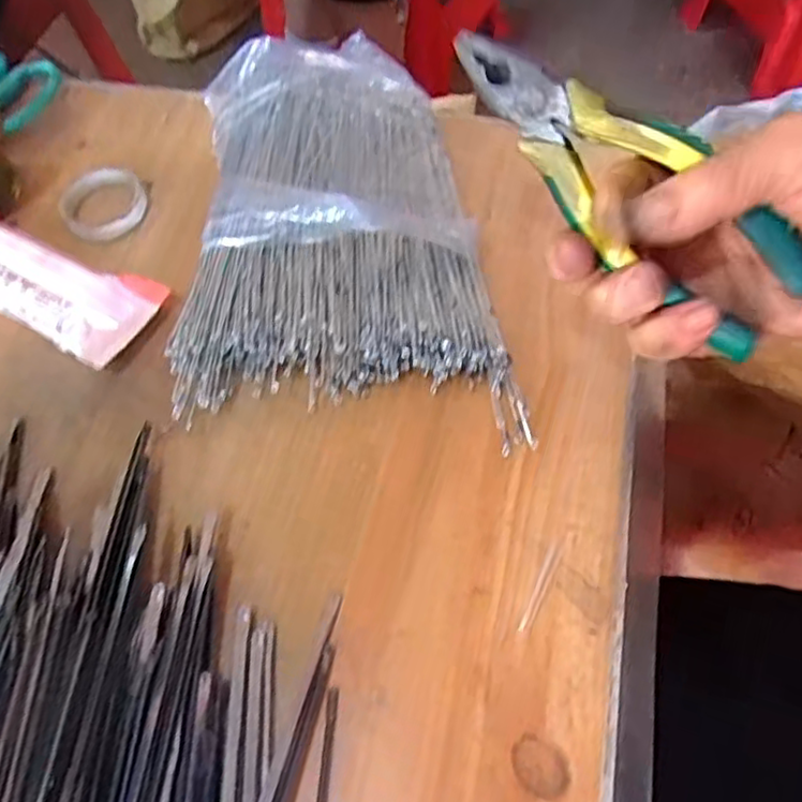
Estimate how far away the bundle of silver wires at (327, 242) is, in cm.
36.2
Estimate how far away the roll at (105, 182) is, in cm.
39.9
